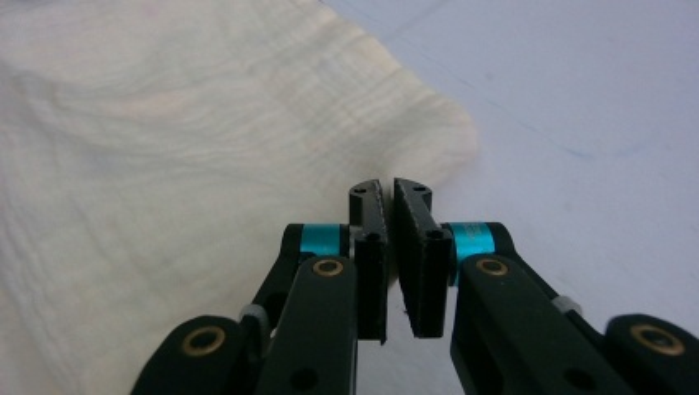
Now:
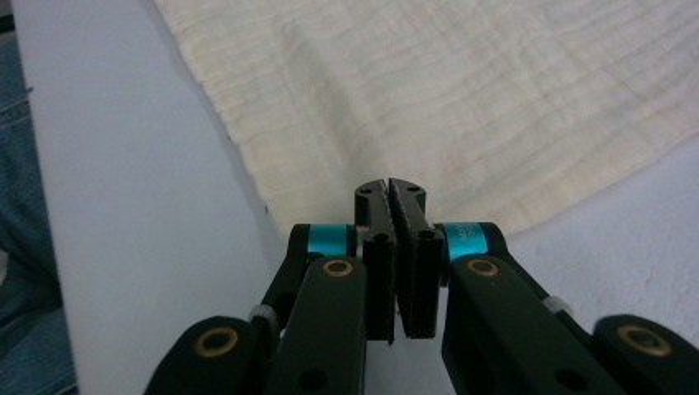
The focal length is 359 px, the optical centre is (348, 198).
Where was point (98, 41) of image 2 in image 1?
out of view
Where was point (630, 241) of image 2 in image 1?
hidden
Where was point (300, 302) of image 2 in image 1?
on the gripper
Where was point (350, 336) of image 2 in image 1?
on the gripper
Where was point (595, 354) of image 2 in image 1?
on the gripper
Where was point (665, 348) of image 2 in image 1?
on the gripper
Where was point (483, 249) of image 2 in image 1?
on the gripper
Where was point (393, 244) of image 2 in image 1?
on the gripper
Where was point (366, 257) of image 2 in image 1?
on the gripper
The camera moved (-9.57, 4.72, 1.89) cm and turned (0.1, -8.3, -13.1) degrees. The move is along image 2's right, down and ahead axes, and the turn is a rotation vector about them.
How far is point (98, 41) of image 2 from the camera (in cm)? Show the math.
In image 1: out of view, so can't triangulate
Estimated depth ≈ 17.7 cm
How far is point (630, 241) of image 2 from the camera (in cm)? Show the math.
In image 1: hidden, so can't triangulate
Estimated depth ≈ 14.1 cm
